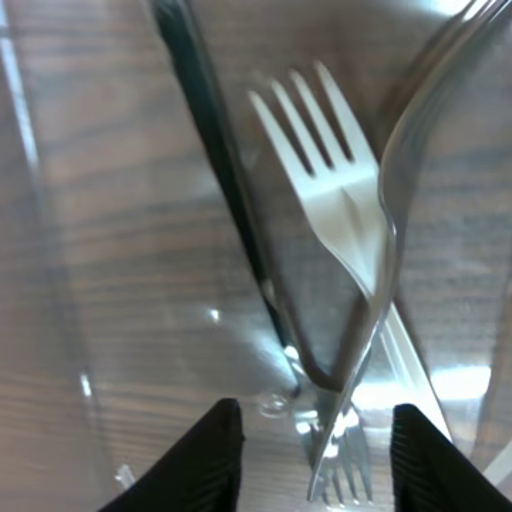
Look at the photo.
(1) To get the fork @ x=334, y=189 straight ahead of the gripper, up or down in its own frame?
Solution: Up.
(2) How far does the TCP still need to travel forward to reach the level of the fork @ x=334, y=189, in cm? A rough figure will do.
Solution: 7 centimeters forward.
